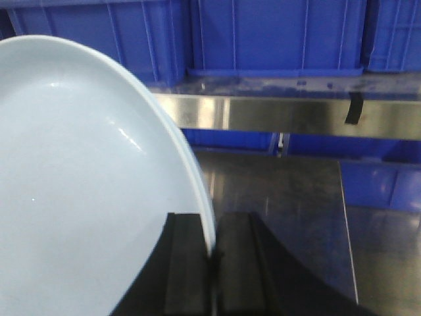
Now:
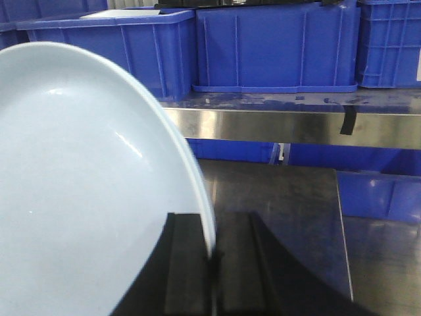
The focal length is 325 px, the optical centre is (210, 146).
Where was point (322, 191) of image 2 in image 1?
[325, 185]
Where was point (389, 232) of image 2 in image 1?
[391, 223]
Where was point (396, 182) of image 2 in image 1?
[399, 171]
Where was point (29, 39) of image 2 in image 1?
[10, 21]
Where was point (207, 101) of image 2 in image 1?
[203, 86]
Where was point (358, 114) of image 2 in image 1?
[364, 102]
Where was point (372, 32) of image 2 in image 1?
[382, 11]
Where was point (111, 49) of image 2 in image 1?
[97, 30]
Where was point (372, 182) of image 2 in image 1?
[375, 171]
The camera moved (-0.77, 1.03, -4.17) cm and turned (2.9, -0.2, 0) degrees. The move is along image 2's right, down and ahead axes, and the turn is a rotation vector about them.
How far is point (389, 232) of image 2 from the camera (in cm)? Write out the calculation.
Same point in image 1: (391, 223)
Lens distortion: small
Without the rotation = (391, 223) rotated by (-2.9, 0.2, 0) degrees = (395, 241)
Disparity in y = 241 - 232 = 9 px, too small to triangulate
Depth ≈ 98.8 cm
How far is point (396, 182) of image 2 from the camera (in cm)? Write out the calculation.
Same point in image 1: (399, 171)
Lens distortion: small
Without the rotation = (399, 171) rotated by (-2.9, 0.2, 0) degrees = (402, 188)
Disparity in x = 402 - 396 = 6 px, too small to triangulate
Depth ≈ 99.3 cm
